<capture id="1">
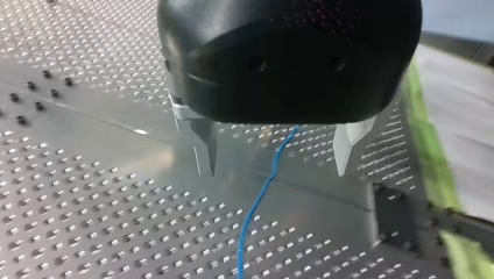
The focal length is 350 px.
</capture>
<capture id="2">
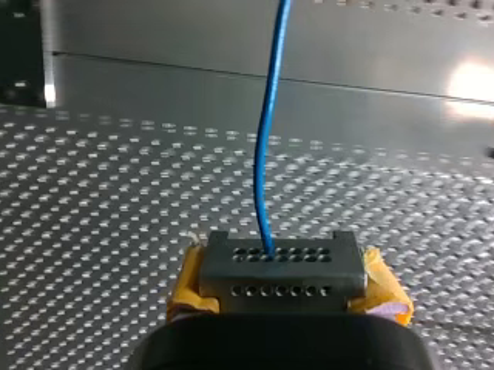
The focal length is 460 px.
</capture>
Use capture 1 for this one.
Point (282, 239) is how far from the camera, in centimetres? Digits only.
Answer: 36.9
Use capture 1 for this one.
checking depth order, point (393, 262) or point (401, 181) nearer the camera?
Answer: point (393, 262)
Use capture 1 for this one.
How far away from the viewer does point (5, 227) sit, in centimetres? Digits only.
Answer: 30.4
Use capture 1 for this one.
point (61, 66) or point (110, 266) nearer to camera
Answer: point (110, 266)
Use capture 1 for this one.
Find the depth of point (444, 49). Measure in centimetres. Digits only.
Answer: 98.4
